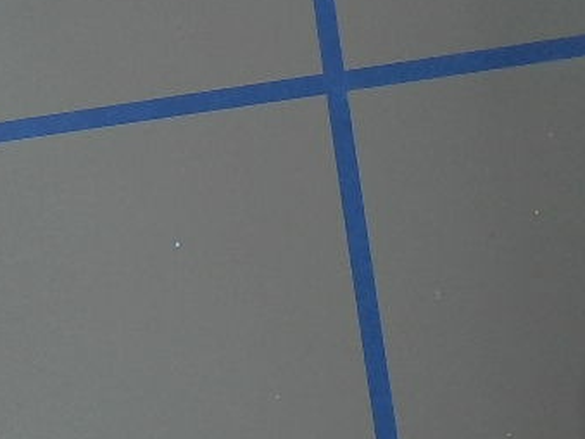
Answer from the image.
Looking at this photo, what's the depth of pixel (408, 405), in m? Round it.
0.39 metres

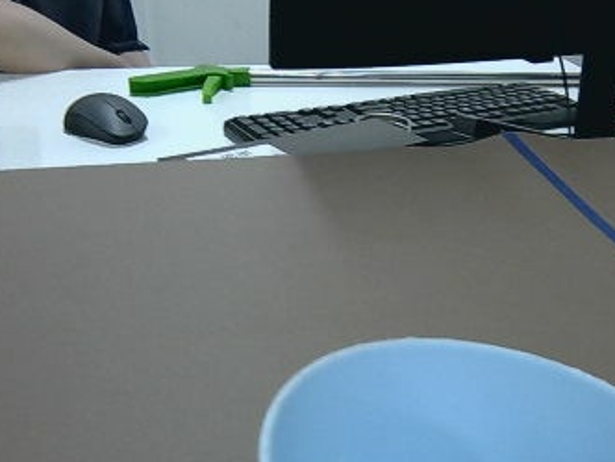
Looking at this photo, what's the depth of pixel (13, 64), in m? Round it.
1.18 metres

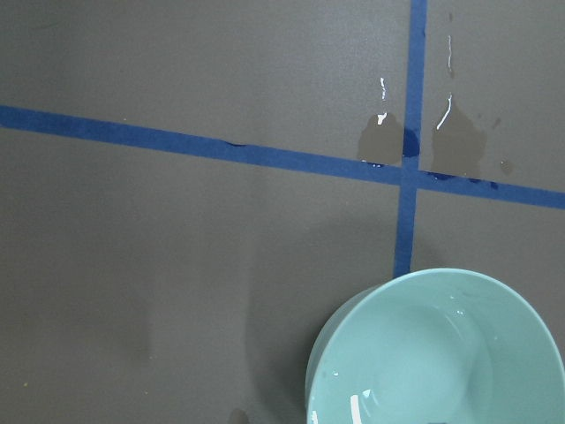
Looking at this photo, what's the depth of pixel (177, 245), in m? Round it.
0.20 metres

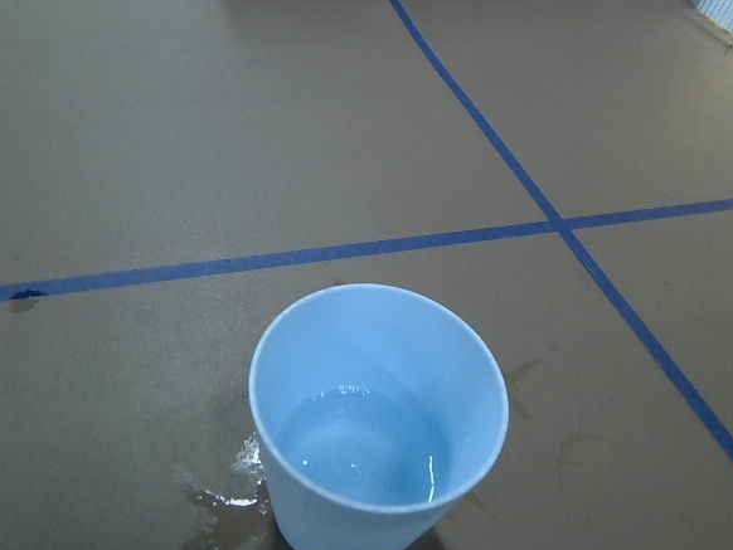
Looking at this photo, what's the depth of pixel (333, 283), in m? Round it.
0.31 metres

